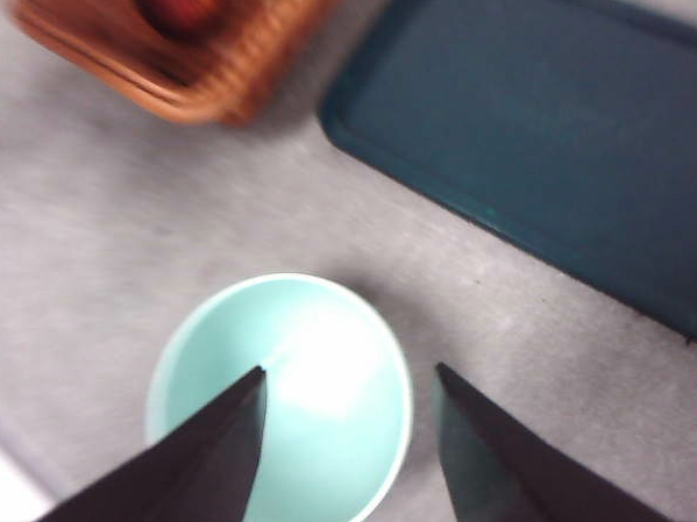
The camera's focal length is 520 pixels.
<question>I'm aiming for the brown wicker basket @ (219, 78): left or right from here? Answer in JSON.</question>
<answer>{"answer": "left"}</answer>
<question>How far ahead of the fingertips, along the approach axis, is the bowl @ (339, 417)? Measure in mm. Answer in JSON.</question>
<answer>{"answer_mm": 124}</answer>
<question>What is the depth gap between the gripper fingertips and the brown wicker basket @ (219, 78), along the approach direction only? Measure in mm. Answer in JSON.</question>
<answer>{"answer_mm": 194}</answer>
